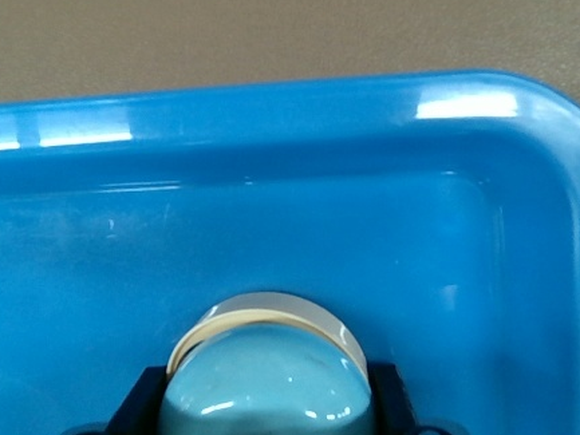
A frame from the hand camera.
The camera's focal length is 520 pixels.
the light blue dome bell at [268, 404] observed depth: 12.5 centimetres.
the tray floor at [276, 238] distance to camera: 15.5 centimetres.
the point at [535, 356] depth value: 13.5 centimetres.
